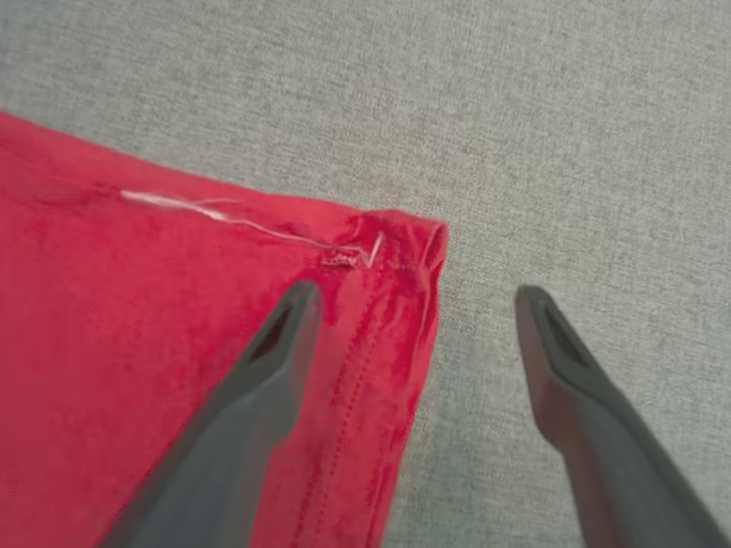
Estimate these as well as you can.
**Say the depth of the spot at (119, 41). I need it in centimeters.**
Roughly 14.7 cm from the viewpoint.

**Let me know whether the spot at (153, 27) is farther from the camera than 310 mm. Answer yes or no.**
no

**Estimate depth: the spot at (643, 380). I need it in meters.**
The depth is 0.150 m.

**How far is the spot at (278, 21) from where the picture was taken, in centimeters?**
15.3 cm from the camera.

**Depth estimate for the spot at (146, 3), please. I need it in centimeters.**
Close to 14.9 cm.

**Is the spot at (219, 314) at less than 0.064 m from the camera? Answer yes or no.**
no

